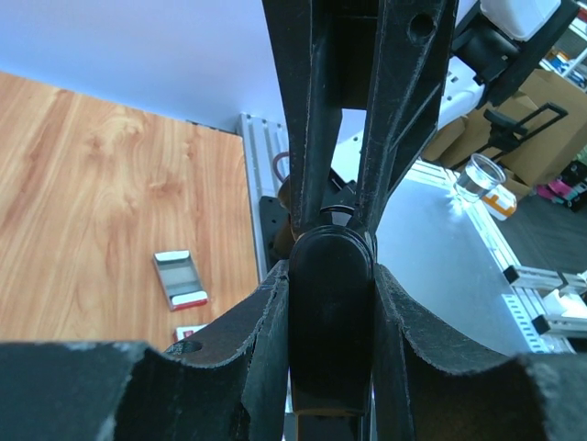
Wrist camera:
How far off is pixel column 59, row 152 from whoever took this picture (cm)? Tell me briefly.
That's 50.4 centimetres.
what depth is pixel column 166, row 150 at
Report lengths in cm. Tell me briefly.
58.4 centimetres.
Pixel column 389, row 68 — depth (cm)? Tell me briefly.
13.2 centimetres.
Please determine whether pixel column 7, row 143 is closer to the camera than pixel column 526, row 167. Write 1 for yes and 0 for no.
1
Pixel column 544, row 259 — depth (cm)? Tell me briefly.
About 267.4 centimetres.
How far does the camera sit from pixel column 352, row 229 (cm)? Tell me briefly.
13.1 centimetres.
